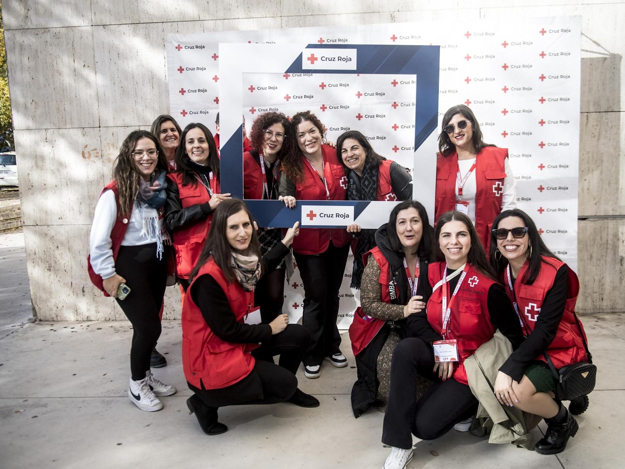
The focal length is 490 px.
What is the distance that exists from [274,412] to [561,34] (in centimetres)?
352

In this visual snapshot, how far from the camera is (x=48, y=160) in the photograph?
466 centimetres

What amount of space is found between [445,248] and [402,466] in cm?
110

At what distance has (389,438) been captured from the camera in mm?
2310

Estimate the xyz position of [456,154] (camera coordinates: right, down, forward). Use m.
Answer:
(1.02, -0.57, 3.46)

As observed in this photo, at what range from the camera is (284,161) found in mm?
3246

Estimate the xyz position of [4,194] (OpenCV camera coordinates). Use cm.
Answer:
(-1121, -147, 1815)

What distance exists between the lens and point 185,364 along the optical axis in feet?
8.60

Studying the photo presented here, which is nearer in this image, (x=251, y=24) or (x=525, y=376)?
(x=525, y=376)

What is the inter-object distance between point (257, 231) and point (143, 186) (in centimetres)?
76

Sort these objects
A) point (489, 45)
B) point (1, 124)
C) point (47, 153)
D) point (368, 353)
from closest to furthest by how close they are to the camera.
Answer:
point (368, 353), point (489, 45), point (47, 153), point (1, 124)

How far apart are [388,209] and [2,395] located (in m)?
2.80

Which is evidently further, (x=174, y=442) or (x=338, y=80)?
(x=338, y=80)

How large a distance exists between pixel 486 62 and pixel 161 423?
11.6ft

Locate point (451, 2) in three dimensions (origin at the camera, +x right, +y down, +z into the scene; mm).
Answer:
(1185, -1984, 4158)

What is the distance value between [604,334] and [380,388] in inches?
90.2

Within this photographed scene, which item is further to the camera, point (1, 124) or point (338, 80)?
point (1, 124)

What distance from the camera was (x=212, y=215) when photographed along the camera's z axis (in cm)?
298

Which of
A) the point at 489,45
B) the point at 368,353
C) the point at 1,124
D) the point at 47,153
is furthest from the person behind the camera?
the point at 1,124

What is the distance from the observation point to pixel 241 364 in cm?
255

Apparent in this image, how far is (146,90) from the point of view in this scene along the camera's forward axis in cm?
449

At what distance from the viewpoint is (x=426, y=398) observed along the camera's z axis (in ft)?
8.09

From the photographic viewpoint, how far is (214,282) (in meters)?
2.52
